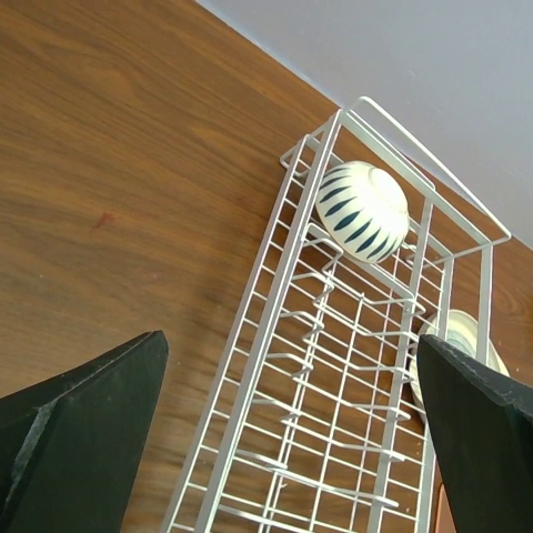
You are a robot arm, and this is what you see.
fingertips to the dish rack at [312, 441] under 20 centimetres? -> Nope.
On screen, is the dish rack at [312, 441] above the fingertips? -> Nope.
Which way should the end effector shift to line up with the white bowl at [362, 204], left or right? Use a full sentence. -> Relative to my fingers, the white bowl at [362, 204] is on my right.
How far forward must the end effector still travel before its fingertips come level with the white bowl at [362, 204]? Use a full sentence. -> The approach depth from the fingertips to the white bowl at [362, 204] is about 23.5 centimetres.
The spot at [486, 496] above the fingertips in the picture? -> Nope.
